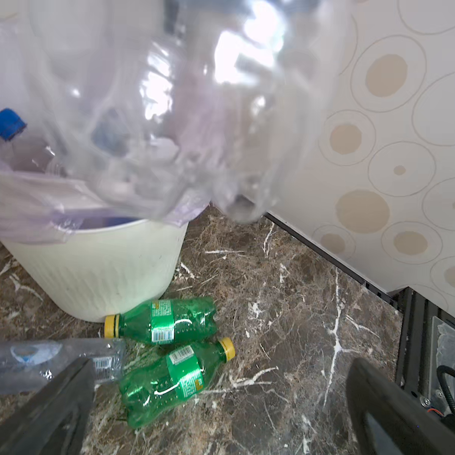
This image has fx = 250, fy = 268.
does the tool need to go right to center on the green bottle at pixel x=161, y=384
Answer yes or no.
no
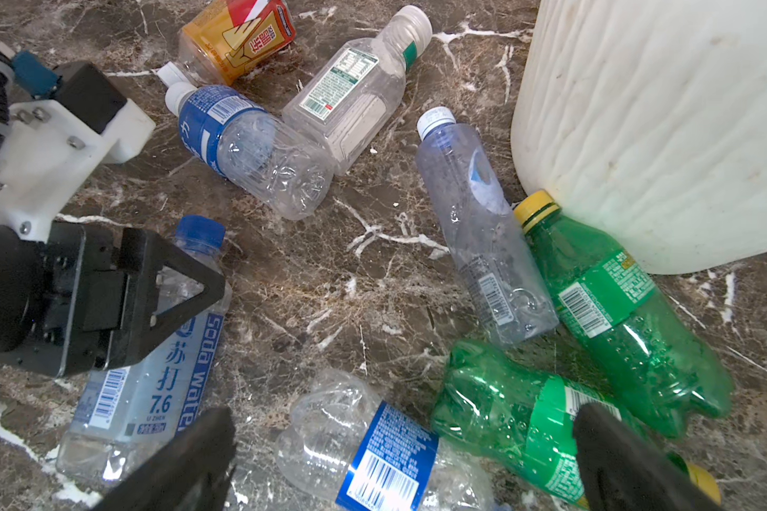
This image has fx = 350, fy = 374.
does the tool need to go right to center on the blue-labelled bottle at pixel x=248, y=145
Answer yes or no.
no
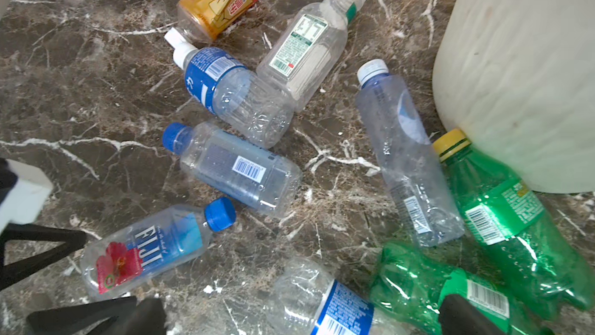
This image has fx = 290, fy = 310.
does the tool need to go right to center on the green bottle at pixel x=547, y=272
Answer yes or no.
yes
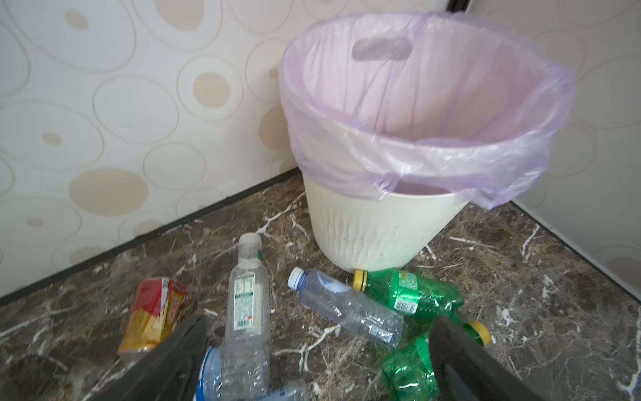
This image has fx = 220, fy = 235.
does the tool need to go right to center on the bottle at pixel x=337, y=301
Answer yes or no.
yes
